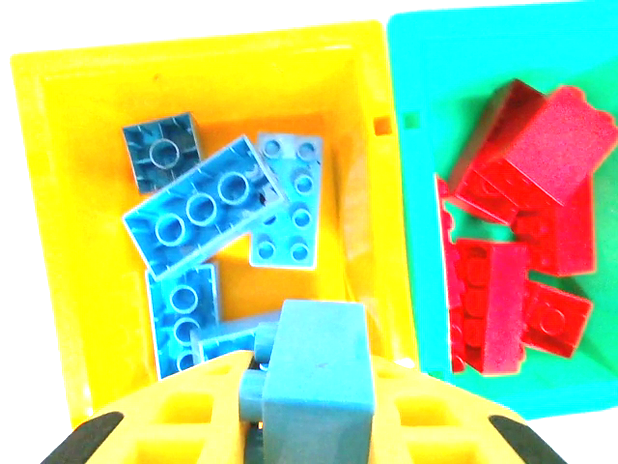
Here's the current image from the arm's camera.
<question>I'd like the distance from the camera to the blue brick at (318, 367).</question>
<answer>7.0cm.</answer>
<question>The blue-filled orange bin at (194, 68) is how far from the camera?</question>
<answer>12.3cm.</answer>
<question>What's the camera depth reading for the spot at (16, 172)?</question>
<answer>19.4cm.</answer>
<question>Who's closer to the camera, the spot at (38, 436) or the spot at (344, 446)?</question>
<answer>The spot at (344, 446).</answer>
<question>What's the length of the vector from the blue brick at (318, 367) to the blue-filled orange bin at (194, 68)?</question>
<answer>10.2cm.</answer>
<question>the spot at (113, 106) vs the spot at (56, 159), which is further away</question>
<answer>The spot at (113, 106).</answer>
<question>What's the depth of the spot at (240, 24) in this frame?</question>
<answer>19.5cm.</answer>
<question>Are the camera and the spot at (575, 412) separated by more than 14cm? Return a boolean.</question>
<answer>True</answer>
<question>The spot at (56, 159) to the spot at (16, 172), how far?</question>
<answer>10.1cm.</answer>
